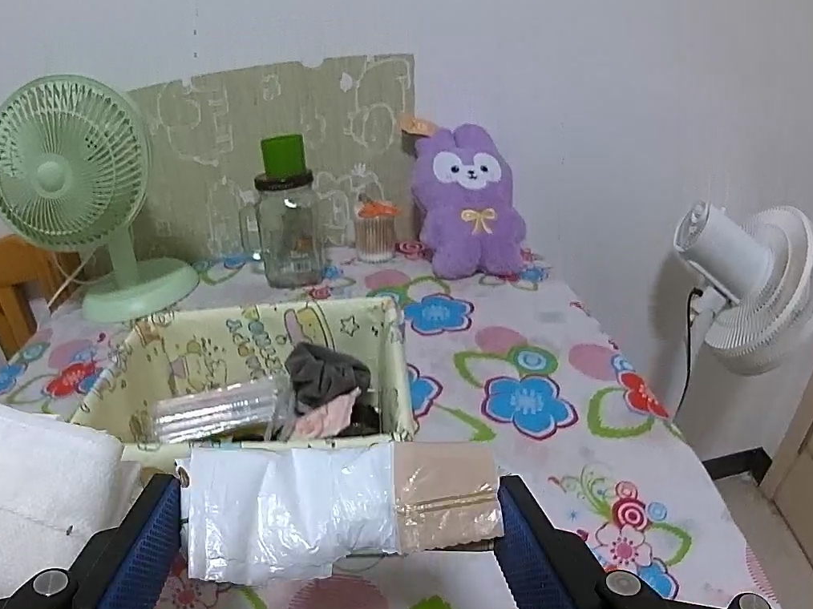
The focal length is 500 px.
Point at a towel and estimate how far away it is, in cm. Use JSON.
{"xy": [17, 490], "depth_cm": 11.1}
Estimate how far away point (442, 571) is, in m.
0.267
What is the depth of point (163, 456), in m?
0.234
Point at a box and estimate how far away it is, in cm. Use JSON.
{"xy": [172, 352], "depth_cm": 37.7}
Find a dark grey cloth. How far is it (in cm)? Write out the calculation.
Position in the image: (324, 374)
Edge pixels: (291, 380), (358, 359)
Span in the image = sqrt((358 - 291)^2 + (380 - 359)^2) = 70 px
Actual span ≈ 4.8 cm
Depth = focal length * actual span / span in the image = 500 * 4.8 / 70 = 34.3 cm
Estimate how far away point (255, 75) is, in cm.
60.6
